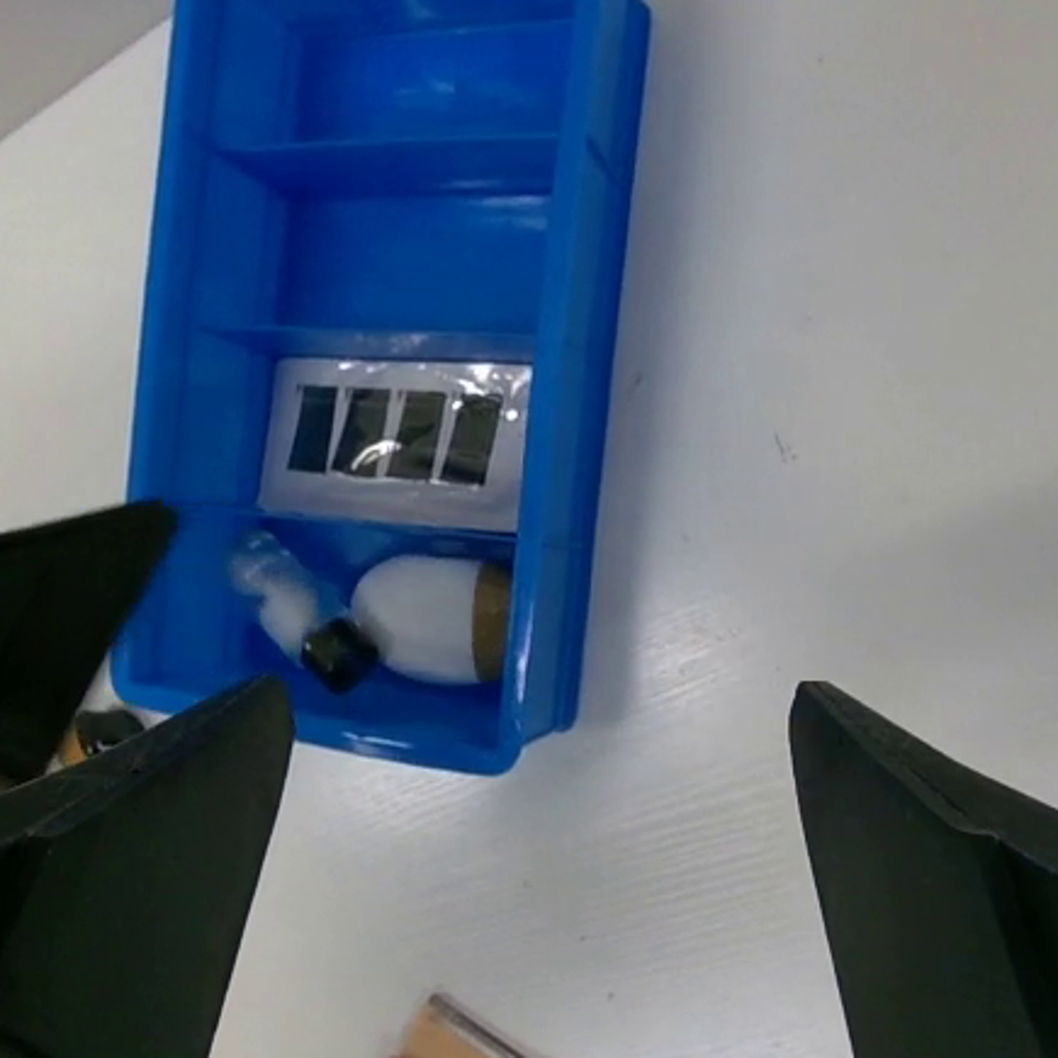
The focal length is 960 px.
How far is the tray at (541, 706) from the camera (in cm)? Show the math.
Real size ≈ 20.9 cm
Edge pixels: (138, 345), (608, 393)
Size in the image = sqrt((608 - 138)^2 + (393 - 345)^2) = 472 px
Distance = focal length * real size / size in the image = 960 * 20.9 / 472 = 42.5 cm
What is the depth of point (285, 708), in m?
0.149
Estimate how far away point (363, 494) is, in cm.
47.2
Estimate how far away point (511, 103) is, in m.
0.456
